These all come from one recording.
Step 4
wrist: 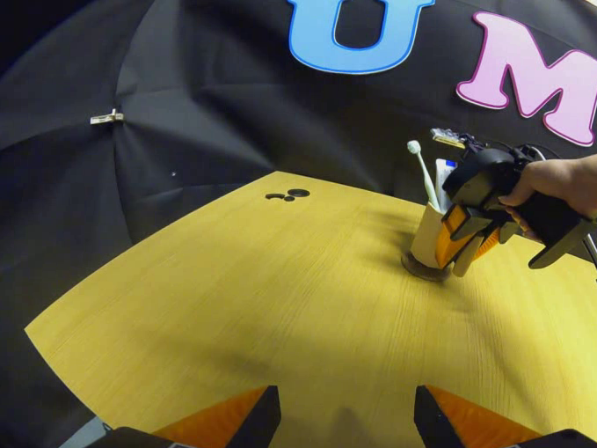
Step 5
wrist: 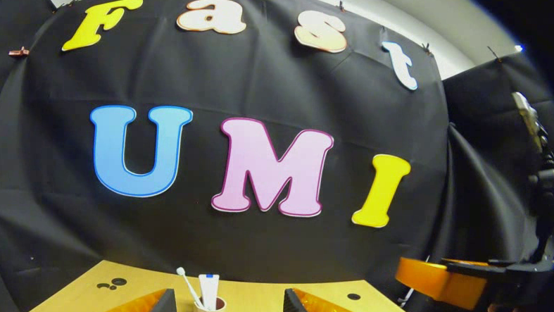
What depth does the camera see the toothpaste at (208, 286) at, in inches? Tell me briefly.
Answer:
It's 16.8 inches away.
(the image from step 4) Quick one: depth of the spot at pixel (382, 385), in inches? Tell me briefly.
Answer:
It's roughly 8.5 inches from the lens.
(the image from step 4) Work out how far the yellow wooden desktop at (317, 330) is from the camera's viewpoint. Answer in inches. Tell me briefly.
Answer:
Close to 11.3 inches.
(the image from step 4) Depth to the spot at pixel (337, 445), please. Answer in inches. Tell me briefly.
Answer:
The depth is 6.3 inches.
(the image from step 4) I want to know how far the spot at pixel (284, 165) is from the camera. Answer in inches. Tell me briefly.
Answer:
Approximately 30.3 inches.
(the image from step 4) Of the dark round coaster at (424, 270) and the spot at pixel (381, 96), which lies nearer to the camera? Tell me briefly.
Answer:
the dark round coaster at (424, 270)
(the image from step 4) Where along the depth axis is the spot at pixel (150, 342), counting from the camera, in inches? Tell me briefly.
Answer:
It's roughly 9.9 inches from the lens.
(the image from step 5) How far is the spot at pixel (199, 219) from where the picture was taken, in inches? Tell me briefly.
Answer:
Around 24.9 inches.
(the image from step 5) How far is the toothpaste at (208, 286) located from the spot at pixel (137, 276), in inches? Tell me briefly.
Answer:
Best guess: 13.8 inches.
